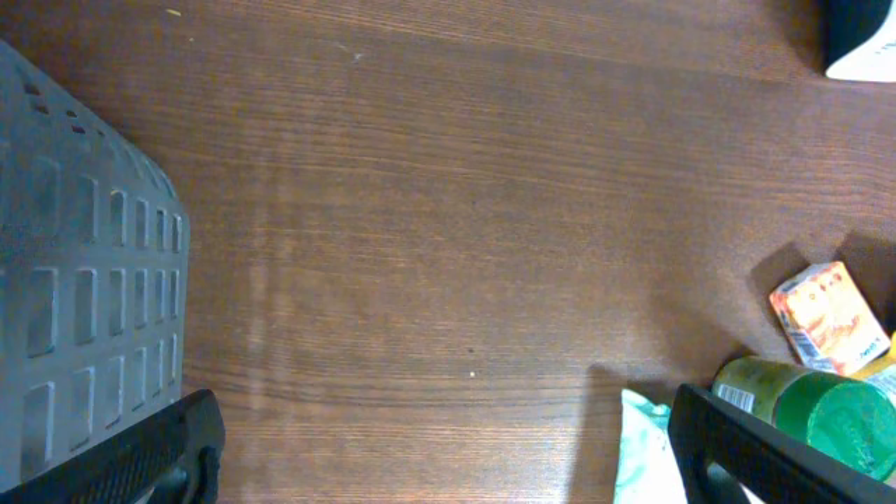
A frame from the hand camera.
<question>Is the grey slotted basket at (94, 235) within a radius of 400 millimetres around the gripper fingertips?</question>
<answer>yep</answer>
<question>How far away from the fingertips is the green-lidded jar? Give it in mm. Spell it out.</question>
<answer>two hundred ninety-one millimetres</answer>
